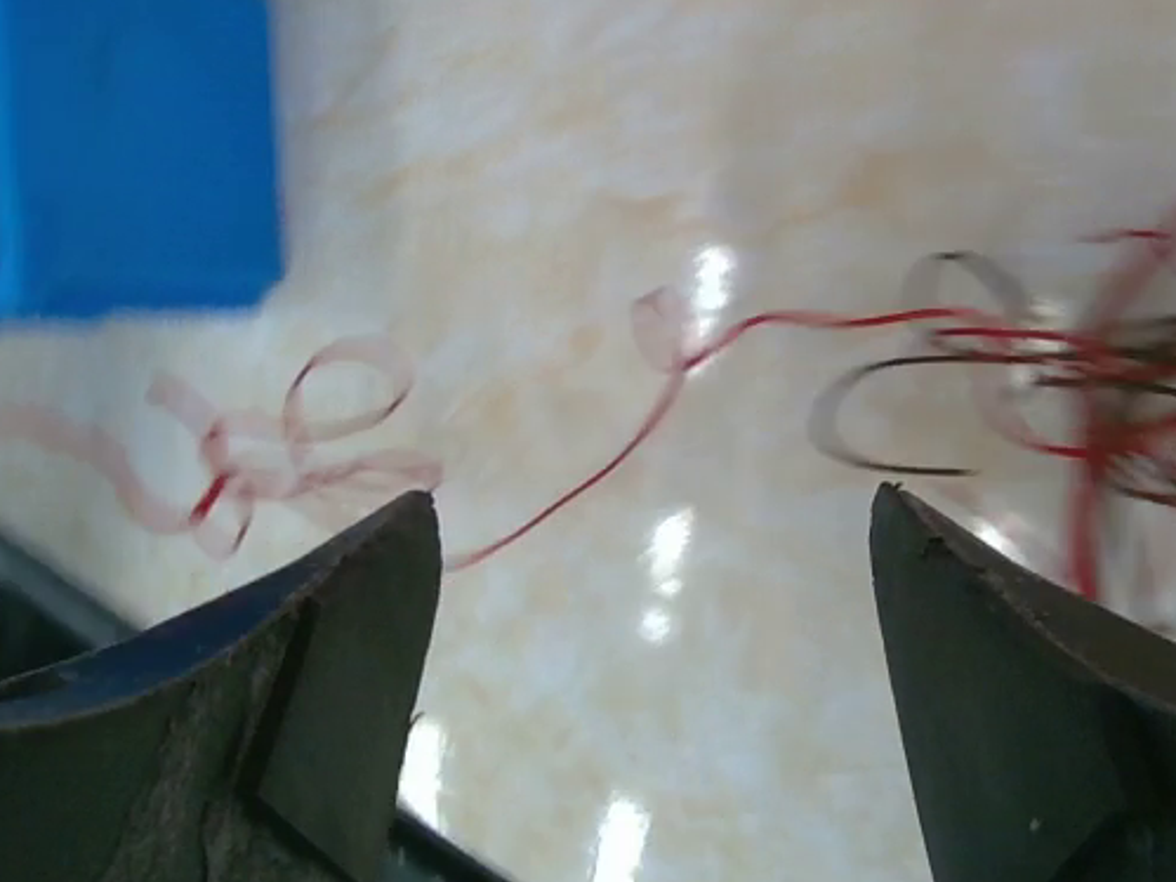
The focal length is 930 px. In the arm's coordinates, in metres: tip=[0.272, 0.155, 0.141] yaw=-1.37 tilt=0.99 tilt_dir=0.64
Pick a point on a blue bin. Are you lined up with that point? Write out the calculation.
Blue bin: pixel (102, 180)
Spot straight below the gripper: (912, 449)
Gap right in the picture: about -0.276 m
Gap up in the picture: about 0.089 m
Picture right, in the arm's axes = (cos(yaw), sin(yaw)) = (cos(-1.37), sin(-1.37)) = (0.199, -0.980)
Picture up, in the arm's axes = (-sin(yaw), cos(yaw)) = (0.980, 0.199)
Move = gap right * picture right + gap up * picture up = -0.276 * (0.199, -0.980) + 0.089 * (0.980, 0.199) = (0.032, 0.288) m
Target = tip + move = (0.272, 0.155) + (0.032, 0.288) = (0.304, 0.443) m
Distance to move = sqrt(0.032^2 + 0.288^2) = 0.290 m
Lined up (within 0.02 m)? 0.290 >= 0.02, so no
